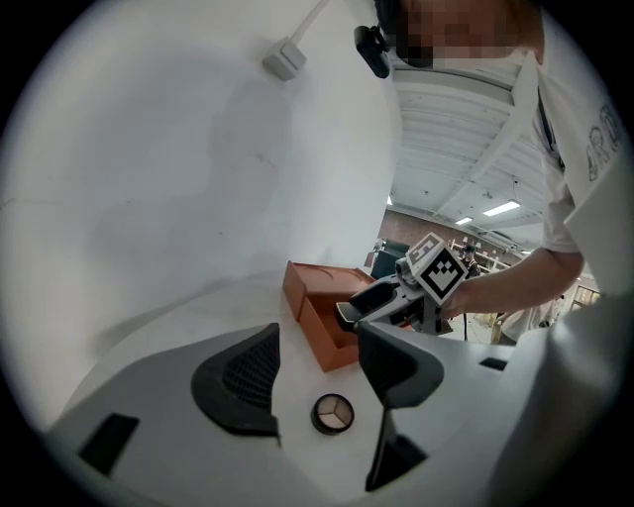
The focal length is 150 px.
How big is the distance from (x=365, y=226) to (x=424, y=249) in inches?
43.81

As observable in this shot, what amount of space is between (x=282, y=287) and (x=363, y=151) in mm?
843

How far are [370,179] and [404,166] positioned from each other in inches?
89.63

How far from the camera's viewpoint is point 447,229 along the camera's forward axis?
3.532 m

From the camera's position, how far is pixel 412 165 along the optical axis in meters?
2.328

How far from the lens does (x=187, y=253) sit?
0.241 m

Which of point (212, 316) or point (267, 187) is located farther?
point (267, 187)

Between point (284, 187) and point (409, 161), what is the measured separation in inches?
116.82

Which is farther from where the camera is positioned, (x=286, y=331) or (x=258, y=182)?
(x=258, y=182)

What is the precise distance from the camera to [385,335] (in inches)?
2.67

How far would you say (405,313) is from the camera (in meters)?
0.197

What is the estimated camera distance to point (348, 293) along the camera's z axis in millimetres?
327

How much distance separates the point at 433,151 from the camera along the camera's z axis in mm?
1700

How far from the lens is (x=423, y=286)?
0.172m

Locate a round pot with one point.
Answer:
[332, 414]

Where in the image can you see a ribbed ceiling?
[447, 124]

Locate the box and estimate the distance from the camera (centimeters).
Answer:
(318, 297), 29.2 centimeters

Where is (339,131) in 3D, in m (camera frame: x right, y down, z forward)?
(0.087, -0.491, 0.504)

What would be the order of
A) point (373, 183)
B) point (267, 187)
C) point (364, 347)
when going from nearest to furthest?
1. point (364, 347)
2. point (267, 187)
3. point (373, 183)

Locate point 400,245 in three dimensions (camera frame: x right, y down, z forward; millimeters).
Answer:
(1965, -180, 3278)
